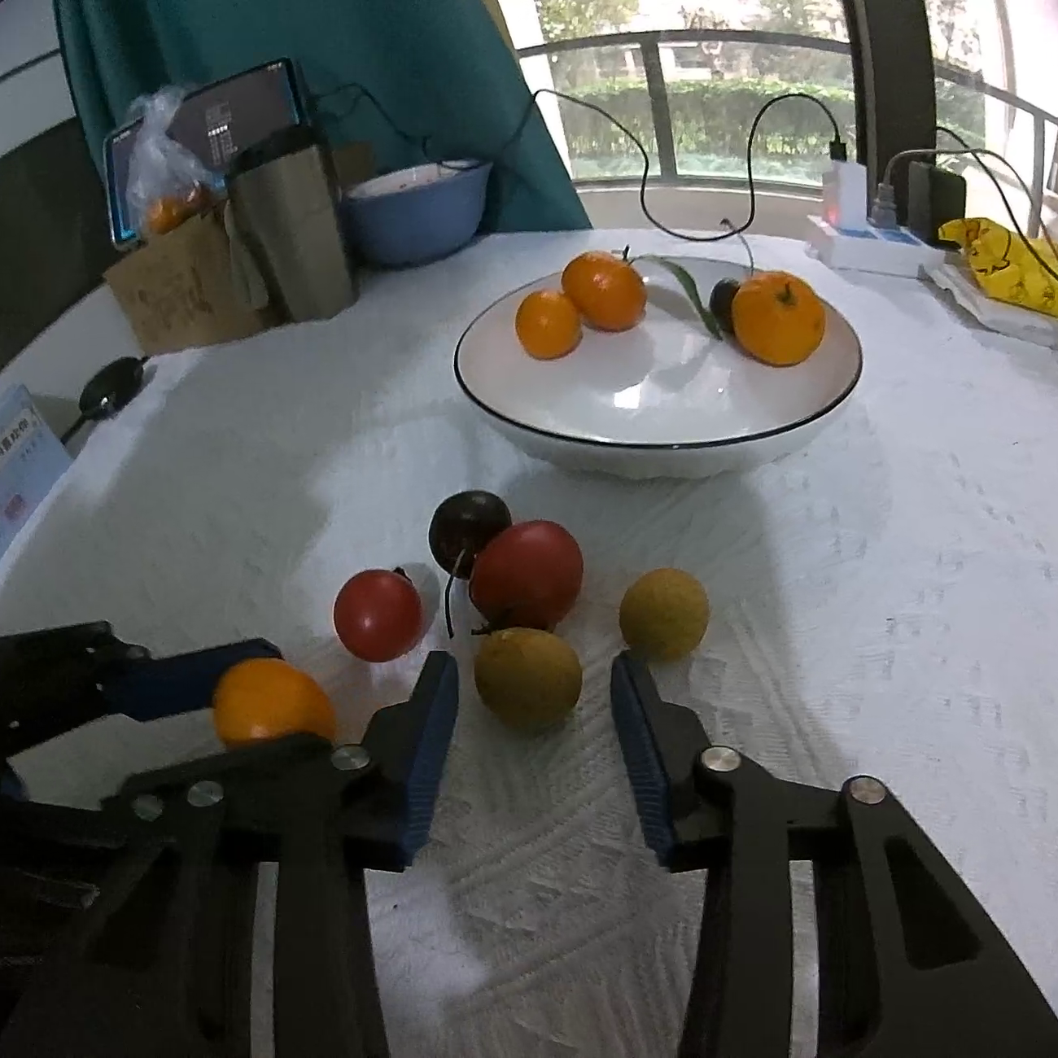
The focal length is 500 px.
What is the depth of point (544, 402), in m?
0.206
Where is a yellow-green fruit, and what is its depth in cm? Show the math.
Location: (663, 608)
Edges: (664, 568), (664, 660)
Size in pixels = 660 − 568 = 92 px
Real size ≈ 2.4 cm
Depth = focal length × real size / size in pixels = 500 × 2.4 / 92 = 13.0 cm
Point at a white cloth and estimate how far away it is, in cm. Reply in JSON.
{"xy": [935, 608], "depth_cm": 11.5}
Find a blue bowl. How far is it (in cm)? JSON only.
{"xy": [419, 215], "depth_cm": 34.8}
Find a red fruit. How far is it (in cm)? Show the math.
Location: (378, 604)
Edges: (378, 570), (378, 662)
Size in pixels = 662 − 570 = 92 px
Real size ≈ 2.6 cm
Depth = focal length × real size / size in pixels = 500 × 2.6 / 92 = 14.1 cm
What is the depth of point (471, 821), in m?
0.109
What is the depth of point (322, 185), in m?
0.283
